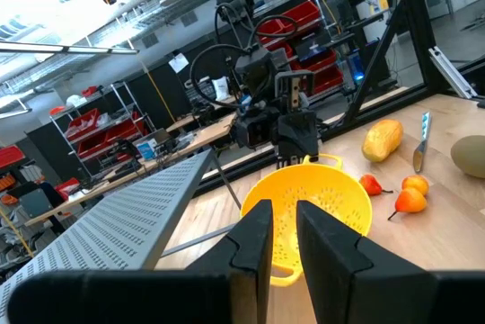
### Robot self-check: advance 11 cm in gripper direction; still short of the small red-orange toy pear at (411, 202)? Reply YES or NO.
YES.

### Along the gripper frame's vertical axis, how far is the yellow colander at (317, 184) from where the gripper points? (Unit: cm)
9.7 down

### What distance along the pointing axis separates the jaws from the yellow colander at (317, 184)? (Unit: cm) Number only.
25.1

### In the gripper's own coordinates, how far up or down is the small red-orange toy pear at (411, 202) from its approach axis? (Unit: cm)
11.0 down

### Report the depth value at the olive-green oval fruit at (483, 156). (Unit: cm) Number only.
34.7

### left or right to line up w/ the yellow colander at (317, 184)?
right

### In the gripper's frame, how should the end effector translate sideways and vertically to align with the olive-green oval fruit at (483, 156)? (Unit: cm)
25.9 right / 5.3 down

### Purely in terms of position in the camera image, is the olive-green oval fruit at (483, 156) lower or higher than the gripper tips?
Higher.

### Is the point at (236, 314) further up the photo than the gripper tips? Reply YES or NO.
NO.

